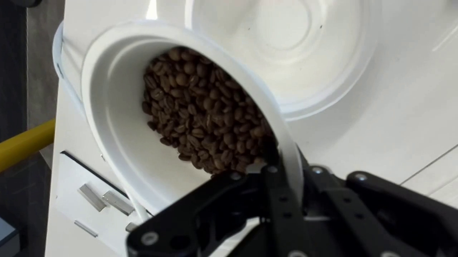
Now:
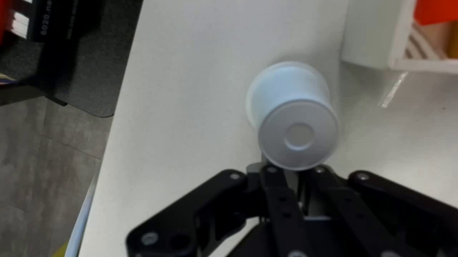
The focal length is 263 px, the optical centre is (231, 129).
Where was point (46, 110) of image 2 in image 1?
out of view
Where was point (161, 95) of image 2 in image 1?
out of view
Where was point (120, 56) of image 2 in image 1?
out of view
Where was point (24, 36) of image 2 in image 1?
out of view
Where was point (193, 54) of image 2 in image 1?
out of view
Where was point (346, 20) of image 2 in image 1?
out of view
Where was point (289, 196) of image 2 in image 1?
on the gripper
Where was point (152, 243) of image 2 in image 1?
on the gripper
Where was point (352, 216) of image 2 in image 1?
on the gripper
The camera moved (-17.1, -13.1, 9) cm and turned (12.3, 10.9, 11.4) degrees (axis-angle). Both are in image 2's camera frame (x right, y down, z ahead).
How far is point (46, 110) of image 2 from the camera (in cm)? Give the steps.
Match in image 1: out of view, so can't triangulate
Depth ≈ 121.7 cm
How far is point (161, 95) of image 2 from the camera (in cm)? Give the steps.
Match in image 1: out of view, so can't triangulate
Depth ≈ 17.0 cm
